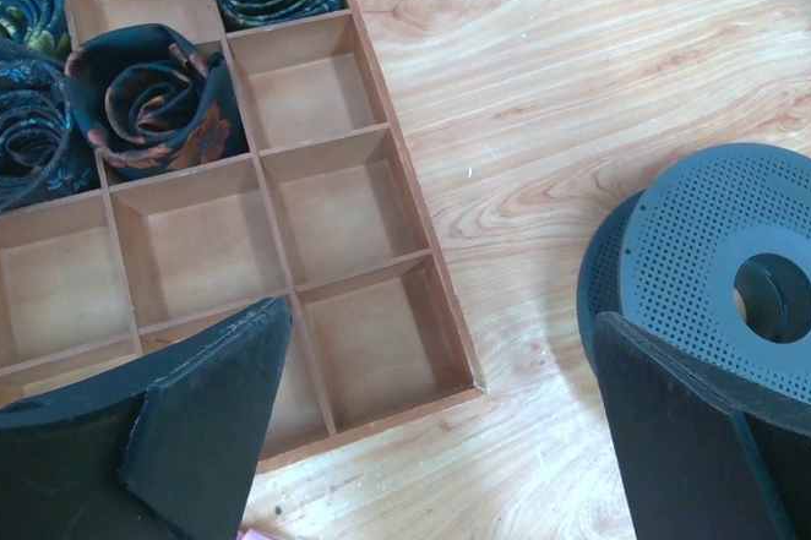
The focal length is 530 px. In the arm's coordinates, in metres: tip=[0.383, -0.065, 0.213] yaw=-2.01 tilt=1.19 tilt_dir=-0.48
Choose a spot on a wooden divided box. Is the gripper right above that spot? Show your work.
Wooden divided box: pixel (83, 279)
Spot straight below the gripper: (409, 374)
Error right in the image ≈ -0.203 m
Error up in the image ≈ 0.049 m
Image right, in the arm's axes = (cos(yaw), sin(yaw)) = (cos(-2.01), sin(-2.01)) = (-0.425, -0.905)
Image up, in the arm's axes = (-sin(yaw), cos(yaw)) = (0.905, -0.425)
Move = error right × image right + error up × image up = -0.203 × (-0.425, -0.905) + 0.049 × (0.905, -0.425) = (0.131, 0.163) m
Goal = tip + move = (0.383, -0.065) + (0.131, 0.163) = (0.514, 0.098) m
Distance to move = √(0.131² + 0.163²) = 0.209 m
Lined up (within 0.02 m)? 0.209 ≥ 0.02, so no
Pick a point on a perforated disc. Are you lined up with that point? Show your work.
Perforated disc: pixel (751, 221)
Spot straight below the gripper: (409, 374)
Error right in the image ≈ 0.204 m
Error up in the image ≈ 0.093 m
Image right, in the arm's axes = (cos(yaw), sin(yaw)) = (cos(-2.01), sin(-2.01)) = (-0.425, -0.905)
Image up, in the arm's axes = (-sin(yaw), cos(yaw)) = (0.905, -0.425)
Move = error right × image right + error up × image up = 0.204 × (-0.425, -0.905) + 0.093 × (0.905, -0.425) = (-0.003, -0.224) m
Goal = tip + move = (0.383, -0.065) + (-0.003, -0.224) = (0.380, -0.289) m
Distance to move = √((-0.003)² + (-0.224)²) = 0.224 m
Lined up (within 0.02 m)? 0.224 ≥ 0.02, so no
